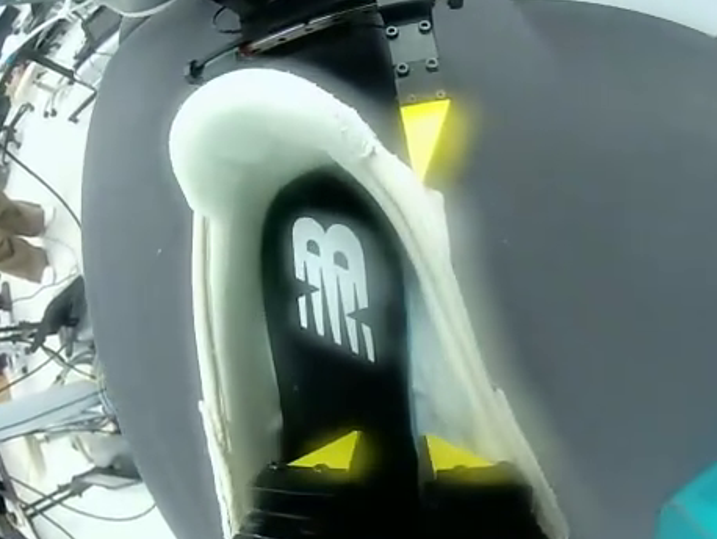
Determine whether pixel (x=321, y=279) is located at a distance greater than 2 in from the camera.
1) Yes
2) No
1
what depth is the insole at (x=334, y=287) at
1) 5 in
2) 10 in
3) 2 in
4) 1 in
1
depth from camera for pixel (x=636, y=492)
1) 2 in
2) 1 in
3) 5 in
3
